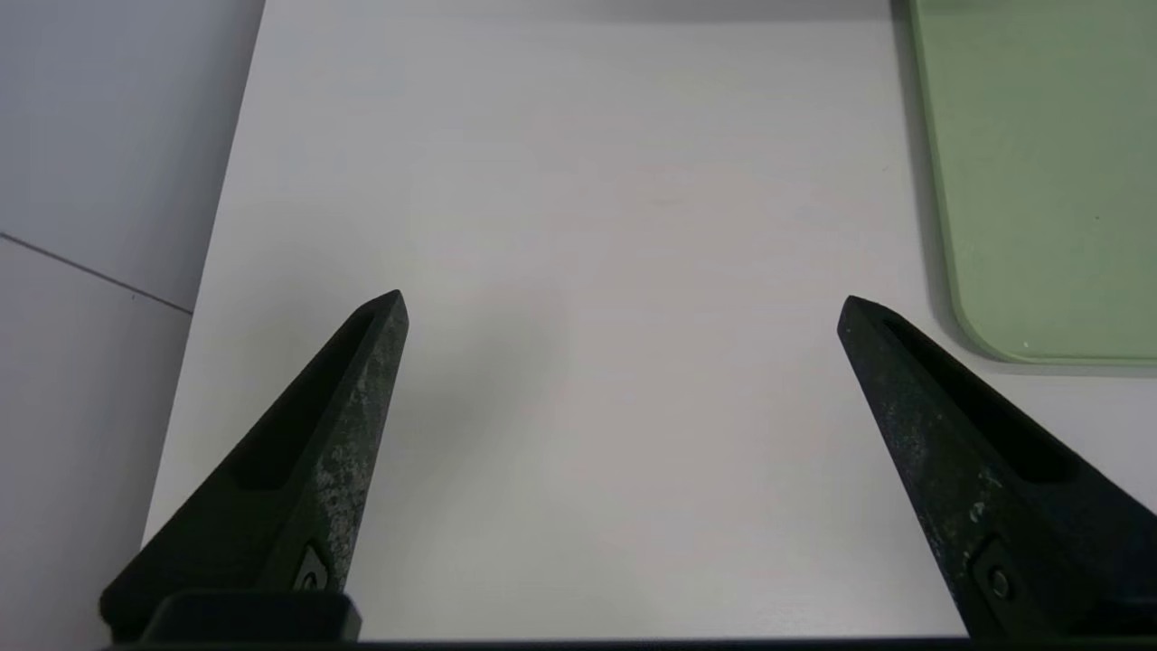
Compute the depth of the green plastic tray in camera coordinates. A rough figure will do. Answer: Around 0.33 m.
